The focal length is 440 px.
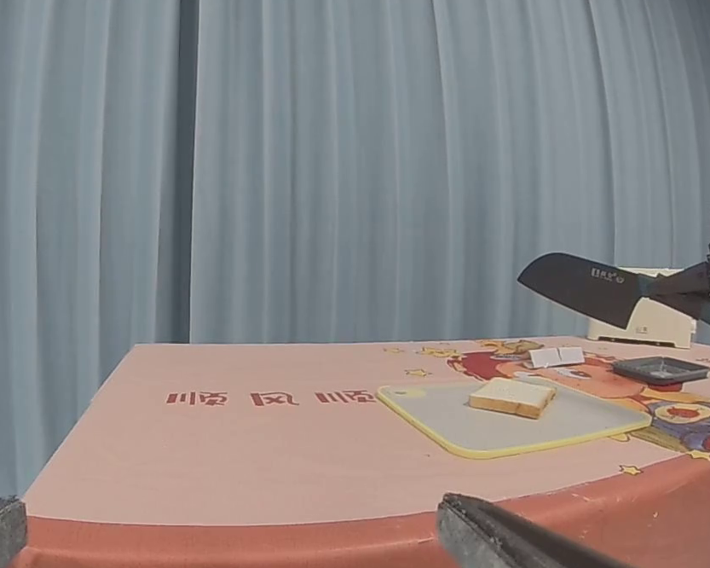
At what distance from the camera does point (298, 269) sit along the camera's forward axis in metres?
1.359

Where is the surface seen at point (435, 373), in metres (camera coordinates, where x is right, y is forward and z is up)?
(0.116, 0.645, -0.126)

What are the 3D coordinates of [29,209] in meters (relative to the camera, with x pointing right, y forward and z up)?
(-0.910, 1.024, 0.226)

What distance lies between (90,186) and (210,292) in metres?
0.465

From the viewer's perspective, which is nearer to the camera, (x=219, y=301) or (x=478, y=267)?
(x=219, y=301)

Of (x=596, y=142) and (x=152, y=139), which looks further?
(x=596, y=142)

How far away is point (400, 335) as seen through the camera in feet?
4.656

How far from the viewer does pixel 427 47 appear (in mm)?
1434

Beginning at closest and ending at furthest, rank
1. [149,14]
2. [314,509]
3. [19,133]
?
[314,509], [19,133], [149,14]

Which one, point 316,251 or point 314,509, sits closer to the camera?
point 314,509

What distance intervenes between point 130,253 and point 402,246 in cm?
82.3

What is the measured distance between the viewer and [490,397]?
1.585 feet

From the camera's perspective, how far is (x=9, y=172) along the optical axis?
3.330 ft

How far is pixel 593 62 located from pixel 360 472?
6.440ft

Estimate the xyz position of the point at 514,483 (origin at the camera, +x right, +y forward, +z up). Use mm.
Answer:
(123, 317, -143)

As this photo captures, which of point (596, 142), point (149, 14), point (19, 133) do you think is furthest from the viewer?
point (596, 142)

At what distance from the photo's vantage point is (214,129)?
1.189 m

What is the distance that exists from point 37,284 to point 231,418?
1.020 metres

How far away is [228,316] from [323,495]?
40.42 inches

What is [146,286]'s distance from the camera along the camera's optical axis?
1.133 meters

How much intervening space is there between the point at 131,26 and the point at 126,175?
47.0cm

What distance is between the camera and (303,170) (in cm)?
134.5

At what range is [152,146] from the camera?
111.9 cm
